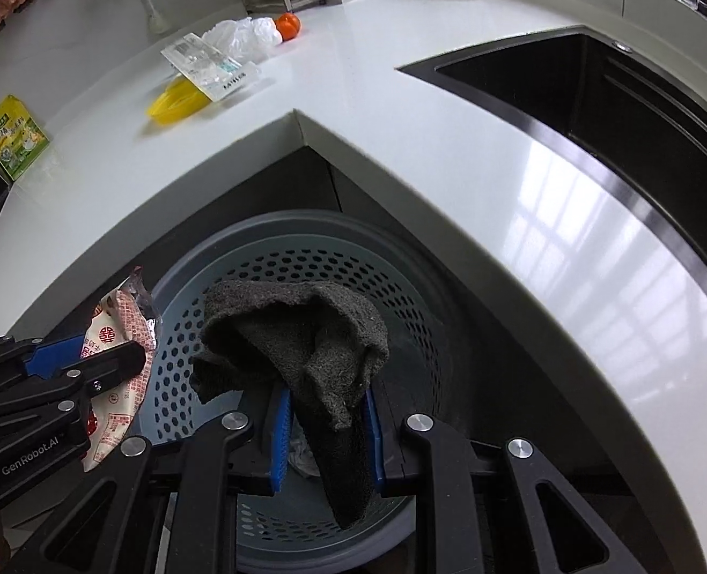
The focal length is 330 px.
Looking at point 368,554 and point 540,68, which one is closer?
point 368,554

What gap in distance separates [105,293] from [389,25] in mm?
431

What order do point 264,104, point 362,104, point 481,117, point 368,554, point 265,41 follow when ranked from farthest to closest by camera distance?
1. point 265,41
2. point 264,104
3. point 362,104
4. point 481,117
5. point 368,554

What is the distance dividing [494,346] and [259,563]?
0.193 meters

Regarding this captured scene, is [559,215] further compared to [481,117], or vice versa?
[481,117]

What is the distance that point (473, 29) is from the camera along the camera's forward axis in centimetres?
28.4

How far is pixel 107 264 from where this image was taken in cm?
21.1

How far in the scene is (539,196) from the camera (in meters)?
0.146

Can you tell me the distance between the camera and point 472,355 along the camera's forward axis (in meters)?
0.182

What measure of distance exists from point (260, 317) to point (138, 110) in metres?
0.404

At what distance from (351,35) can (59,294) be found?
0.405 metres

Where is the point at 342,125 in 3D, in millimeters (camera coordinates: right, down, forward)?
(-6, -106, 199)

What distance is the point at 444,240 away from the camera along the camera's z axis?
6.35 inches

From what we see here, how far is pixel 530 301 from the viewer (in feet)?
0.404

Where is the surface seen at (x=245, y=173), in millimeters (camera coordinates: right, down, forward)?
(-84, -90, 239)

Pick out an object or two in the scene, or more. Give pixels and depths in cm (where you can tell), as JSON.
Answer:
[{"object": "orange", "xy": [289, 25], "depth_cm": 31.3}, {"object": "black sink", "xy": [619, 95]}, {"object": "wrapper", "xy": [109, 333], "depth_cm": 14.2}, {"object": "dark grey cloth", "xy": [302, 336], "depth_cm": 11.1}]

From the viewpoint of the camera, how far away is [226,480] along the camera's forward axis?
5.7cm

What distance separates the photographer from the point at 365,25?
0.321 meters
